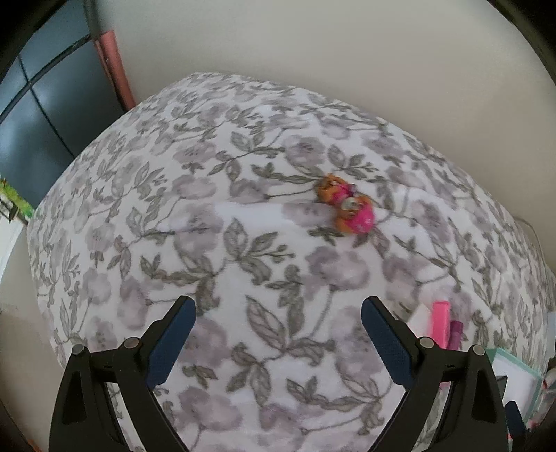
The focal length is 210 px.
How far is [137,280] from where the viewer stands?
207 mm

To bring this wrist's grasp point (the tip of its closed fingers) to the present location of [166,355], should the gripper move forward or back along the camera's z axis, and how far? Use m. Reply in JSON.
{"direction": "back", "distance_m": 0.060}

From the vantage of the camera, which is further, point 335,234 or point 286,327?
point 335,234

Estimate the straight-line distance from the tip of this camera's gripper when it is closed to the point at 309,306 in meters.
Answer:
0.080

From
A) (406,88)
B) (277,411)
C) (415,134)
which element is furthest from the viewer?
(415,134)

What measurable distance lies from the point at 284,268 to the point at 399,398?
0.633 ft

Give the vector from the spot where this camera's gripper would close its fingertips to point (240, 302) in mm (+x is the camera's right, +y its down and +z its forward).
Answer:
(-36, 27, 69)

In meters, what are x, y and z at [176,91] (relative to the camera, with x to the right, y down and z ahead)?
(-0.271, -0.396, 0.427)

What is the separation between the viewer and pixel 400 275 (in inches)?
8.11

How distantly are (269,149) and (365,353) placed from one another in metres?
0.287

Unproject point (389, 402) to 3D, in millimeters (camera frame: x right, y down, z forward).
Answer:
(115, 166, 147)

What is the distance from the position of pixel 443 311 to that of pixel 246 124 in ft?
1.258

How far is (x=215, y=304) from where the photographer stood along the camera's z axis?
0.198m

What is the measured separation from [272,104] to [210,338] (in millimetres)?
403

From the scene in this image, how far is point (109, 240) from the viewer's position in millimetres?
231

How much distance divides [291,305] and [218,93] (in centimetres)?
46.8

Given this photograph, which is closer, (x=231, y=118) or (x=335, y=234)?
(x=335, y=234)

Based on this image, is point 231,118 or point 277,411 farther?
point 231,118

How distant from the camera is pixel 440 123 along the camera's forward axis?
0.277 metres

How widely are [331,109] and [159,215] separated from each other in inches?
13.98

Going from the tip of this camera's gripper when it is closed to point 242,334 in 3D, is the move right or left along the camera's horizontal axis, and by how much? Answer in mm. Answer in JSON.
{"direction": "left", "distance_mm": 33}

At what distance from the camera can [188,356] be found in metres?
0.173

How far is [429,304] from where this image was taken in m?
0.189

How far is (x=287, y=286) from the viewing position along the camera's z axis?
207 mm

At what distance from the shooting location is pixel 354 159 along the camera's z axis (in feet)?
0.931

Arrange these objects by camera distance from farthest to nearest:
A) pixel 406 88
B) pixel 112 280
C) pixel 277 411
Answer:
pixel 406 88, pixel 112 280, pixel 277 411

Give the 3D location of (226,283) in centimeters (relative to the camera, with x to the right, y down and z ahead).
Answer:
(-5.1, 4.5, 20.7)
